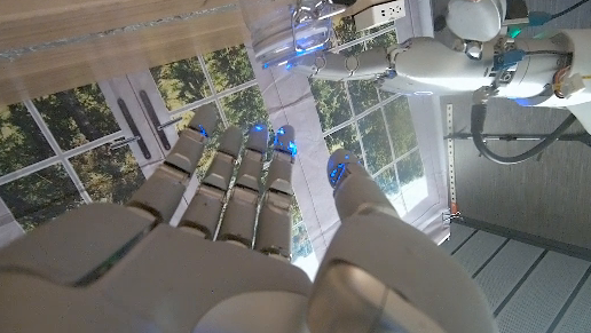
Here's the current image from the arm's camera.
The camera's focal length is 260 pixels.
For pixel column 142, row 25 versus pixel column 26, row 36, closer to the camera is pixel column 26, row 36.
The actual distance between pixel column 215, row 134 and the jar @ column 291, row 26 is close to 0.43 m.
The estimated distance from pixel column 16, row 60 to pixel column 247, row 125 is 0.43 m.
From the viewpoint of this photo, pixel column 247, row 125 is 0.65 m away.
